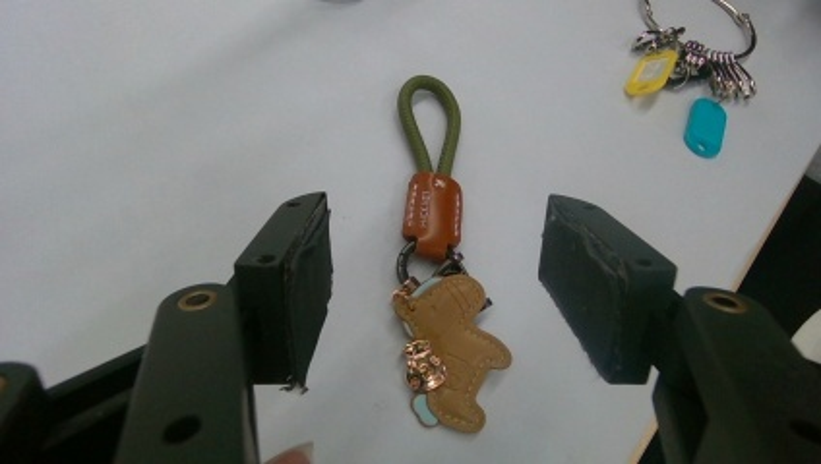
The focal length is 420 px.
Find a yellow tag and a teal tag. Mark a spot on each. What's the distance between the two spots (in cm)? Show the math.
Yellow tag: pixel (657, 62), depth ≈ 26.2 cm
Teal tag: pixel (707, 116), depth ≈ 25.3 cm
Difference across the image ≈ 4.4 cm
Depth difference = 26.2 - 25.3 = 0.9 cm
Straight-line distance = √(difference across the image² + depth difference²) = √(4.4² + 0.9²) = 4.5 cm
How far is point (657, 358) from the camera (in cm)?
7.8
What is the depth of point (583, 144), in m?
0.233
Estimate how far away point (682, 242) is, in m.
0.215
